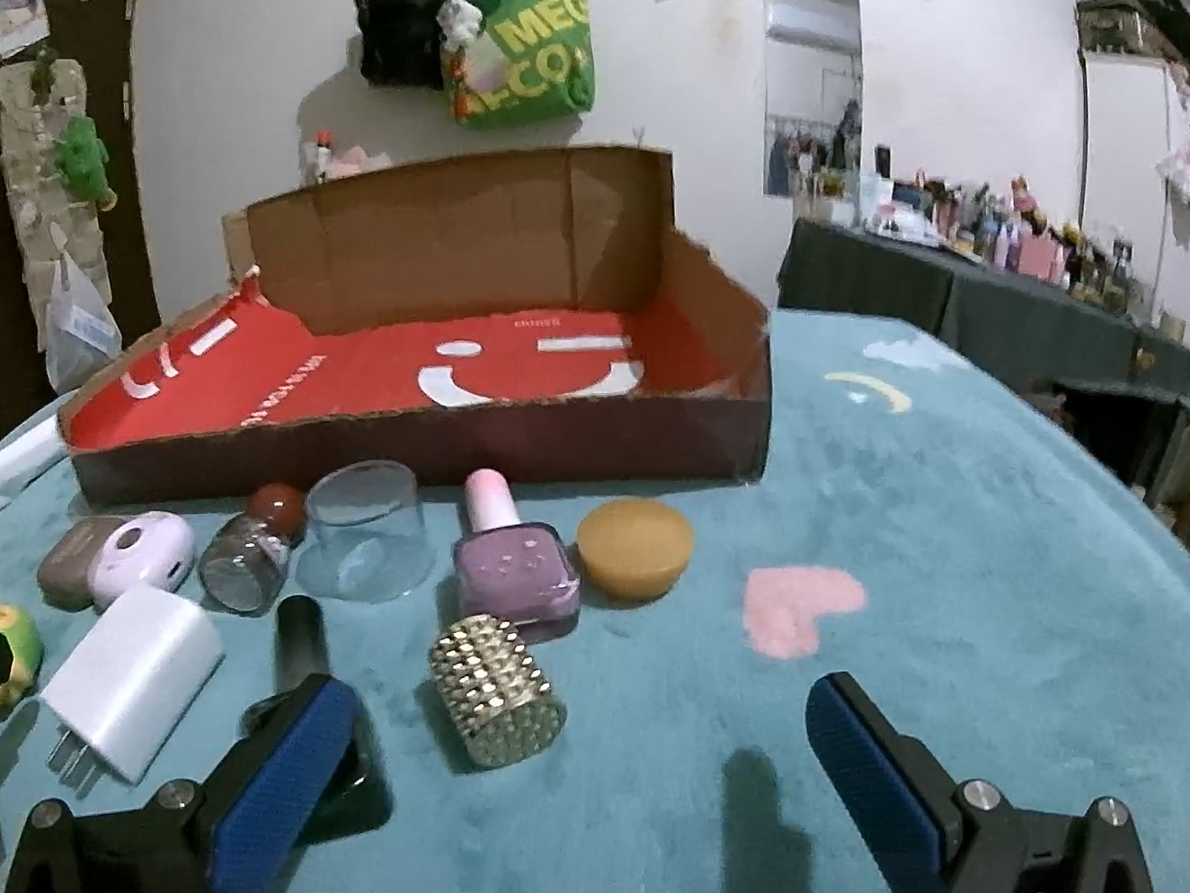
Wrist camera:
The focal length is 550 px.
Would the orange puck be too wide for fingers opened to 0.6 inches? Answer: Yep.
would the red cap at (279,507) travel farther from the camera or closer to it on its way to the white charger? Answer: closer
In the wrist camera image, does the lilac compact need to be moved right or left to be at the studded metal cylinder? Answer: right
